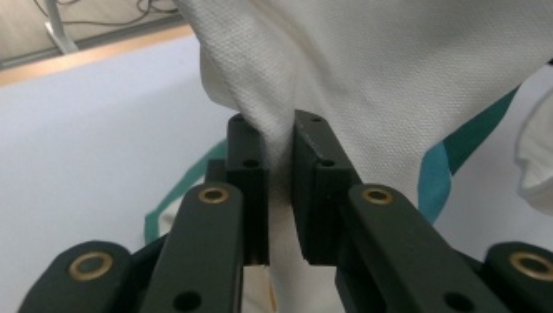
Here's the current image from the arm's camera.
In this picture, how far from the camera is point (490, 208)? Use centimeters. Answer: about 31.9 centimeters
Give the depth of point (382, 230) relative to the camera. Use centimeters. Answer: about 6.8 centimeters
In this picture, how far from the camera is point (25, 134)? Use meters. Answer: about 0.299 meters
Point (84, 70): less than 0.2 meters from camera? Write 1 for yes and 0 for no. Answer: 0
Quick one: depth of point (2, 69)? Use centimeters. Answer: about 137.6 centimeters
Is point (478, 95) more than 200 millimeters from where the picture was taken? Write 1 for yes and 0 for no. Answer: 0
